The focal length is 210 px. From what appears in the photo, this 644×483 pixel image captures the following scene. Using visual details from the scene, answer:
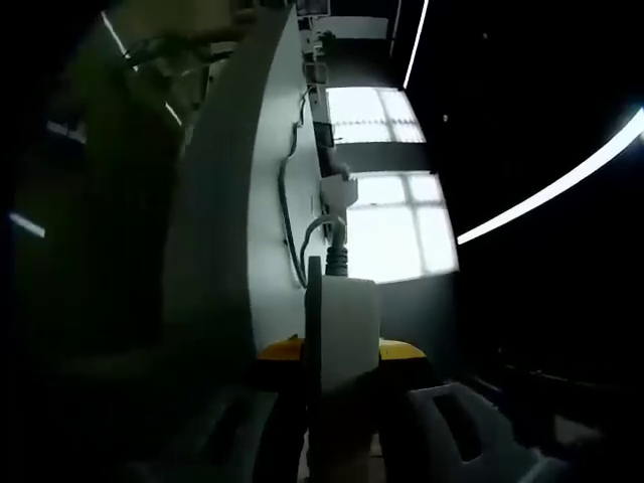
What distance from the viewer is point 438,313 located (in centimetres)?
264.4

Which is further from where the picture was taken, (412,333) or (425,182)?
(425,182)

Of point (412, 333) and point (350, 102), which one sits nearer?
point (412, 333)

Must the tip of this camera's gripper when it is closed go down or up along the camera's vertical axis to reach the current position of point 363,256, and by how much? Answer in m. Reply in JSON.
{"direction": "down", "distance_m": 0.147}

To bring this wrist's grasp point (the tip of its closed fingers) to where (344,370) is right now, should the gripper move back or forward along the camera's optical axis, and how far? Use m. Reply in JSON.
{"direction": "back", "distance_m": 0.052}

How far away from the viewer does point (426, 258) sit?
111.35 inches

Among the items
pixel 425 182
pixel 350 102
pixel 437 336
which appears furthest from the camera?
pixel 350 102

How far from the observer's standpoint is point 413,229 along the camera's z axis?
2.922 metres

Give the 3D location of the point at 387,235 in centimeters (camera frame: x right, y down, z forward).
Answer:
(72.4, -7.7, 290.6)

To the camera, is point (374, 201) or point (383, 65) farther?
point (383, 65)

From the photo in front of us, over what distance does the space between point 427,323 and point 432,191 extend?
200.7cm

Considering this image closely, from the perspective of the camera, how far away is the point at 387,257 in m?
2.839

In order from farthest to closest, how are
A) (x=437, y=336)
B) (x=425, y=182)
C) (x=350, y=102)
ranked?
(x=350, y=102) → (x=425, y=182) → (x=437, y=336)

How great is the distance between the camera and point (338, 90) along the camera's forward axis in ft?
12.007

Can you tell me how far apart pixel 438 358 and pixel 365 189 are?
2.754m

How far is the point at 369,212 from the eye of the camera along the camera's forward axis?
2.984m

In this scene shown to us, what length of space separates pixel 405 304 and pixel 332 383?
2.887 m

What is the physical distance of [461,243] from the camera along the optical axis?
8.414 ft

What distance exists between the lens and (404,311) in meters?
2.654

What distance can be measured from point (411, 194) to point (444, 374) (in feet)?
9.293

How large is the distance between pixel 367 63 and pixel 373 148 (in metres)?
2.834

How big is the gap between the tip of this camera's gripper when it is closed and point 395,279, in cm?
280.3

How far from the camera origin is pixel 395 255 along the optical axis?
2.844 m

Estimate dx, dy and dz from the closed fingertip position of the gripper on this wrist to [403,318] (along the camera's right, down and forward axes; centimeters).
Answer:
(90.3, 98.8, 249.8)

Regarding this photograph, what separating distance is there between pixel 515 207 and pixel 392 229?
1.741m

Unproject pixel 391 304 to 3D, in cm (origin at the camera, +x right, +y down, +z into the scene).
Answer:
(74.5, 84.1, 267.6)

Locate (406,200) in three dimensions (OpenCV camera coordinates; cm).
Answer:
(104.9, -61.3, 302.3)
